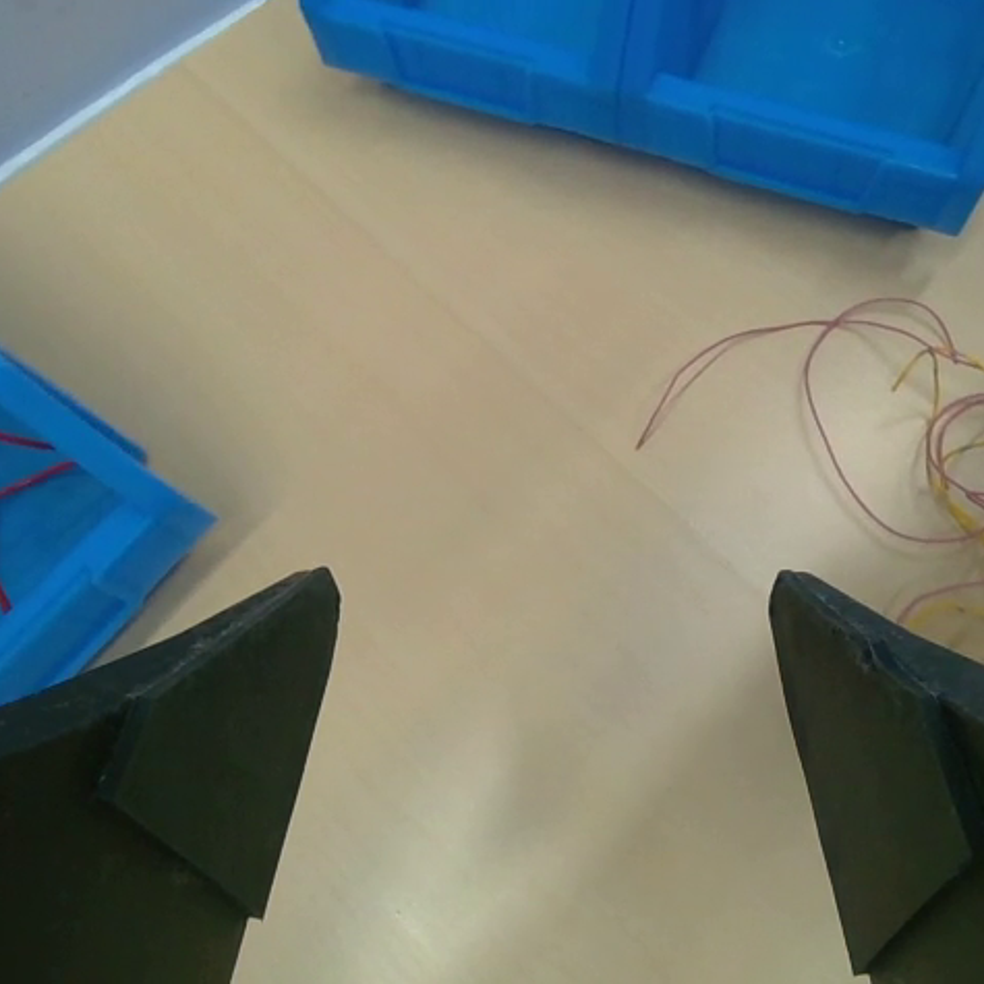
fingertips → the two-compartment blue bin near (864, 102): 35 centimetres
the small blue bin near (50, 527) left/right of gripper: left
TCP to the small blue bin near (50, 527) along tool axis: 12 centimetres
